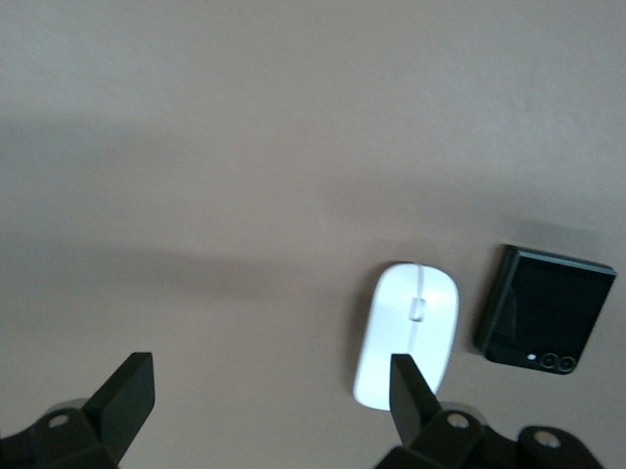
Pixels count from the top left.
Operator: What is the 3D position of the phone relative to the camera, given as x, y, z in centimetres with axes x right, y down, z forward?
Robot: (17.3, 5.7, 27.7)
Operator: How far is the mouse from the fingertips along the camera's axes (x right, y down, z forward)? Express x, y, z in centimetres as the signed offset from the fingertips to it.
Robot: (8.4, 1.0, 10.2)
